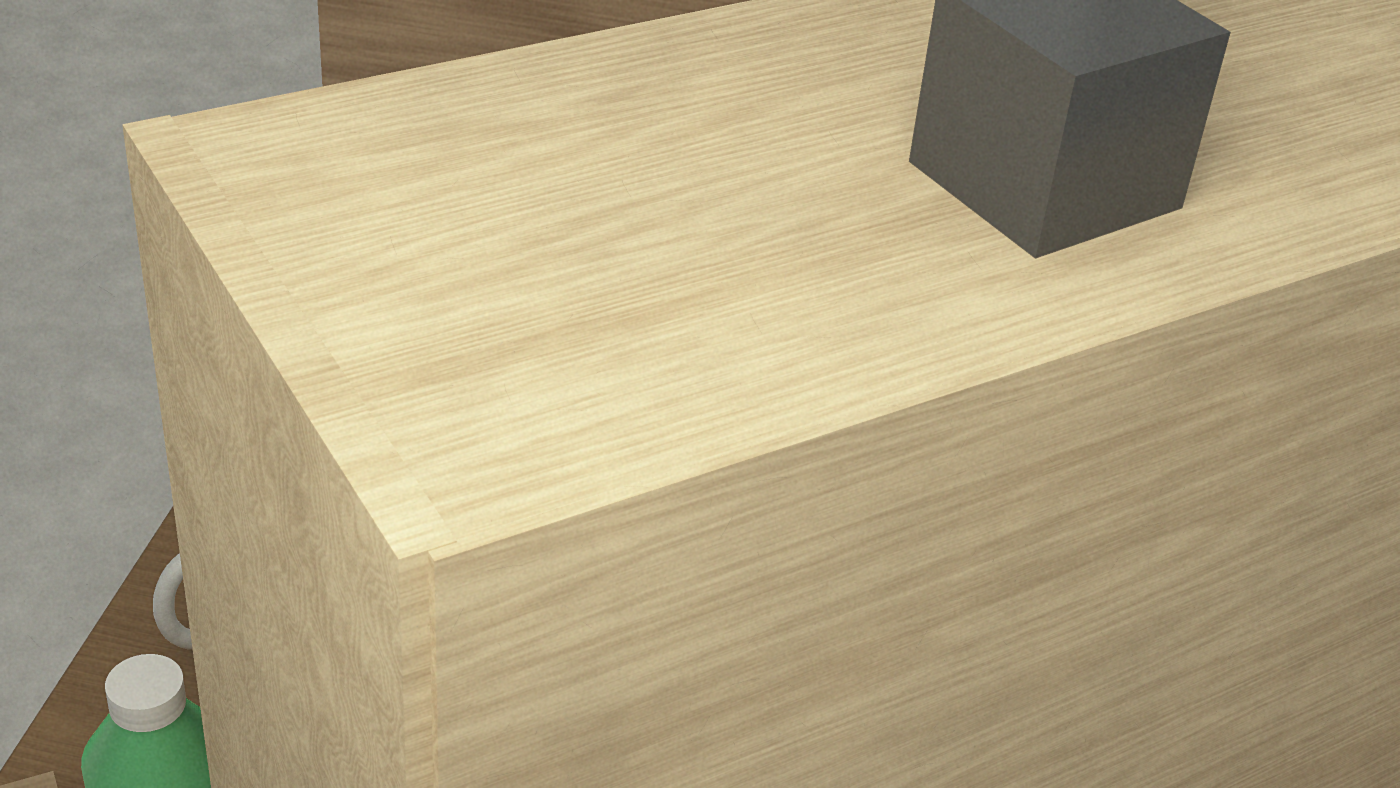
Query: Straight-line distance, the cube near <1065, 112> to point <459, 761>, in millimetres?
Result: Approximately 237mm.
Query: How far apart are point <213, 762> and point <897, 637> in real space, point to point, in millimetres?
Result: 316mm or so.
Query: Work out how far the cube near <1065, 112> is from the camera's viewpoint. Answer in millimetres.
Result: Roughly 514mm.
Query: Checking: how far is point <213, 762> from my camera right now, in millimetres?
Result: Depth: 729mm.
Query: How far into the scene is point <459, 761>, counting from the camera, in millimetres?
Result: Somewhere near 474mm.
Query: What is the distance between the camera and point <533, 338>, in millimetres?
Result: Depth: 496mm.
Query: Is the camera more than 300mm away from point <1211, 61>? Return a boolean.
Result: true
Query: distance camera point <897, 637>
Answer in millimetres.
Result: Roughly 545mm from the viewpoint.
